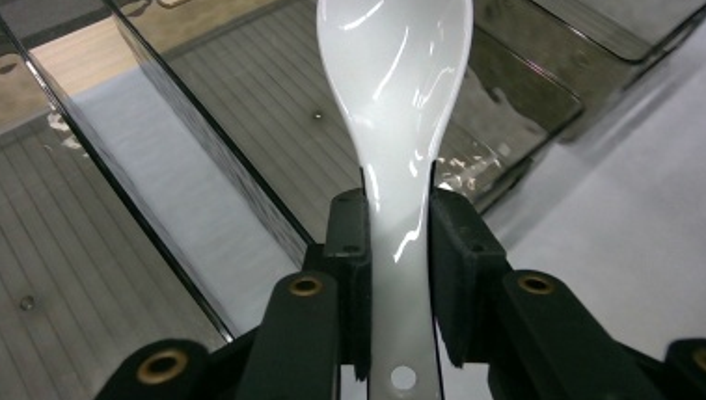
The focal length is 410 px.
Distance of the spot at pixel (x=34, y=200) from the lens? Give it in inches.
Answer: 9.7 in.
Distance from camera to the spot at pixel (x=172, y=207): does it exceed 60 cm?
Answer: no
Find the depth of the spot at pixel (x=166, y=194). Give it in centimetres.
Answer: Close to 25.3 cm.
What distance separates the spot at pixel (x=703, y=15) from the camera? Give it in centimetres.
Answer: The camera is 24.4 cm from the spot at pixel (x=703, y=15).
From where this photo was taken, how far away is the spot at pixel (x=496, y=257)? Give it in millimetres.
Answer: Roughly 73 mm from the viewpoint.
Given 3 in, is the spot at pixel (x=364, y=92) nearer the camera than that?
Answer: no
